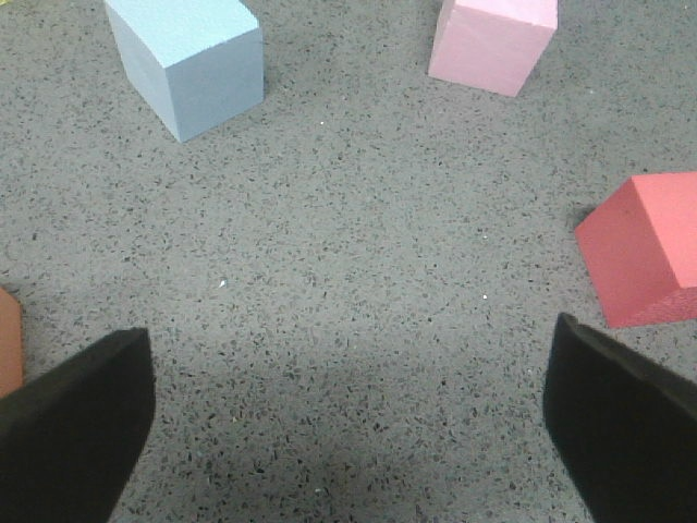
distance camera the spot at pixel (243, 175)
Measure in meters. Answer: It's roughly 0.311 m from the lens.
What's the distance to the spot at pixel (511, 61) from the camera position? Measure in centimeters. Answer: It's roughly 34.2 cm from the lens.
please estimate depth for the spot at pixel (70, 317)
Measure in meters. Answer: Approximately 0.261 m.
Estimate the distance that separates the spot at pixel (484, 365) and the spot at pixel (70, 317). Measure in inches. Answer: Approximately 8.2 in.
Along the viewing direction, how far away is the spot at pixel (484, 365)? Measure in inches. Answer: 10.9 in.
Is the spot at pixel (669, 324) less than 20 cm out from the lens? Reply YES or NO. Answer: NO
